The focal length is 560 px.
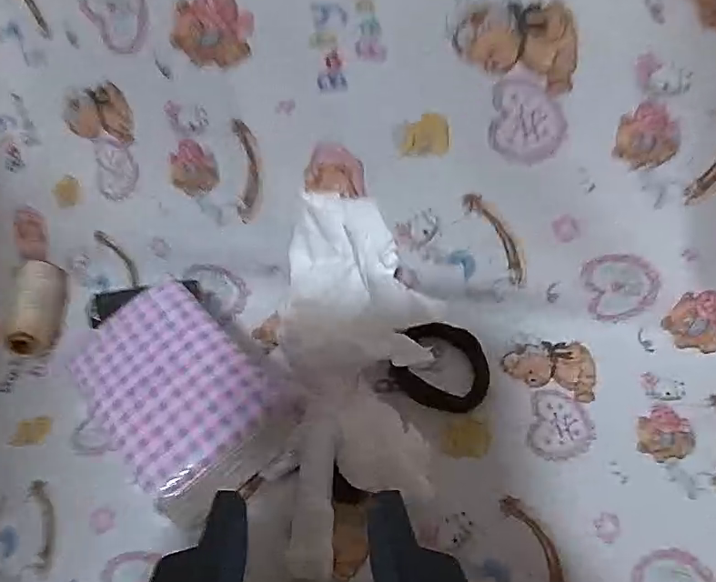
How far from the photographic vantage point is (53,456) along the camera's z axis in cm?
18.3

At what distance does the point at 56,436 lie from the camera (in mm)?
189

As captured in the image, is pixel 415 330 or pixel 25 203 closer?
pixel 415 330

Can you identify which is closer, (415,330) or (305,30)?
(305,30)

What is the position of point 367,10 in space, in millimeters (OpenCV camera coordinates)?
(4, -87, 157)

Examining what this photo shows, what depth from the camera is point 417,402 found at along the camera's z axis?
19.2 cm

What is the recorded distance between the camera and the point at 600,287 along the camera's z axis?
0.196 m

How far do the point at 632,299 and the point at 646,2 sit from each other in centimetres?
11.1

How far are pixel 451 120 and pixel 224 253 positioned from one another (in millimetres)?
109

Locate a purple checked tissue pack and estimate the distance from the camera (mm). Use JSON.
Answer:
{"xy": [175, 387], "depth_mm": 163}

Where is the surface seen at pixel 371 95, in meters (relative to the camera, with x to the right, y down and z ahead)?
(0.005, -0.064, 0.175)

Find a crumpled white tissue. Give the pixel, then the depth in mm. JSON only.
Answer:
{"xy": [338, 349], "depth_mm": 177}

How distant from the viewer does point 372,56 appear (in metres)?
0.167

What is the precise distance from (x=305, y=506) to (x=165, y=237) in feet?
0.450

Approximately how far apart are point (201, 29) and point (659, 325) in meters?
0.204

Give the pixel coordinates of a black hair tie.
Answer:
(443, 364)

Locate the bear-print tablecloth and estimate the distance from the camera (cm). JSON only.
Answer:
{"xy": [625, 114], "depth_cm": 15.6}

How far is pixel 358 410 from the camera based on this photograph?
0.175 m

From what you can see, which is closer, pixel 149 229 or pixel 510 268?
pixel 510 268

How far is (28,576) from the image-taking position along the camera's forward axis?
0.147m

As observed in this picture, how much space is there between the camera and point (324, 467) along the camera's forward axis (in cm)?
15.9
